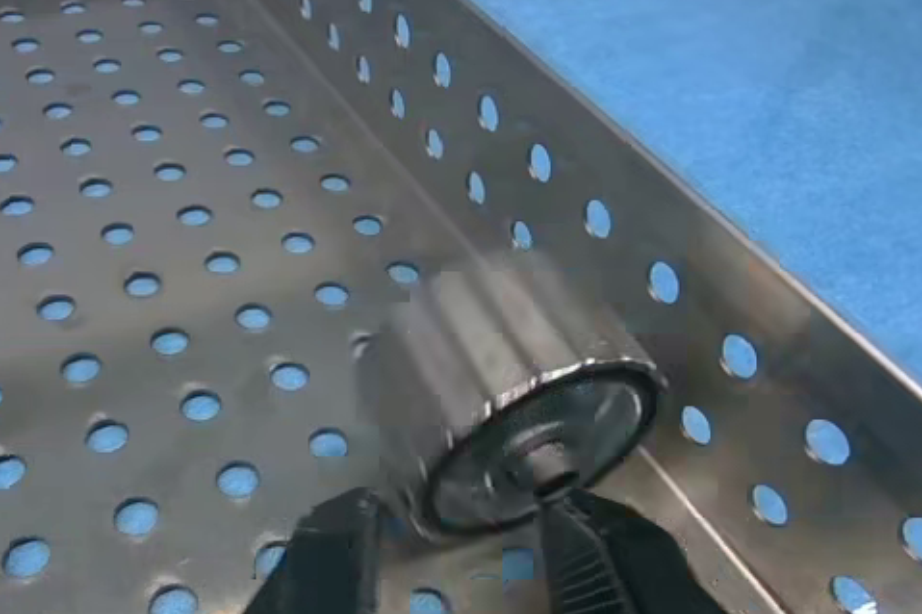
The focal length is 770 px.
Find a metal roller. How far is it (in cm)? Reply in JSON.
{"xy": [505, 387], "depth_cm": 8.7}
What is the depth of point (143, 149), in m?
0.161
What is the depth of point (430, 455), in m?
0.090
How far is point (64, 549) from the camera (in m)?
0.111
